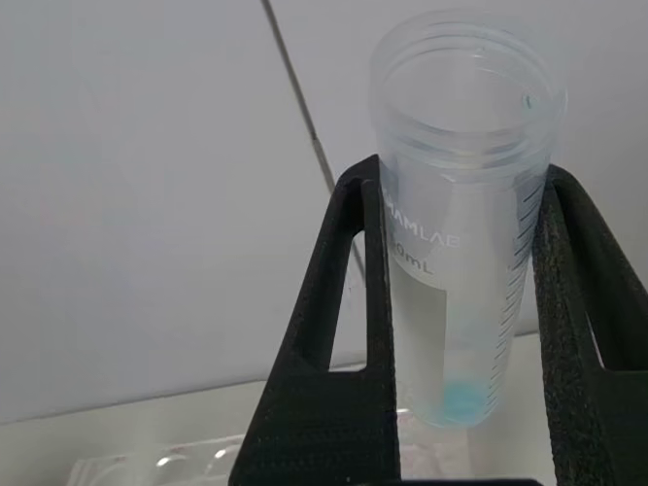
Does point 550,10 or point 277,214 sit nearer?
point 550,10

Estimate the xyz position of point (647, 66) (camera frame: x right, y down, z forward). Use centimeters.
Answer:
(18.1, -9.9, 32.5)

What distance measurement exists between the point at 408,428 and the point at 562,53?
10.53 inches

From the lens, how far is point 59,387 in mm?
541

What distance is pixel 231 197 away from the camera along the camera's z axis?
40.3 centimetres

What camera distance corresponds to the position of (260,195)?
401mm

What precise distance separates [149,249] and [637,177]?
1.058 feet

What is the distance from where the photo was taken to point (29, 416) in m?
0.573

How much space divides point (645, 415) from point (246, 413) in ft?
1.489

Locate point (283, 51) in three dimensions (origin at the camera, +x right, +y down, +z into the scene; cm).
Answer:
(-2.1, -10.4, 33.7)

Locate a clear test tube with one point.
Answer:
[461, 260]

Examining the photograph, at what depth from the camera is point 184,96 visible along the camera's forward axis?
0.358m

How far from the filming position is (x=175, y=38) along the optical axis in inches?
13.19

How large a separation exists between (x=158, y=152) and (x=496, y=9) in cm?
21.1

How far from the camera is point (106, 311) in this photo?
18.76 inches

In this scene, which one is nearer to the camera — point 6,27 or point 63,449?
point 6,27

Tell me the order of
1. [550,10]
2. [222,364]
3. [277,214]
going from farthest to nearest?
[222,364] → [277,214] → [550,10]

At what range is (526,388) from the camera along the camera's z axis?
453 mm
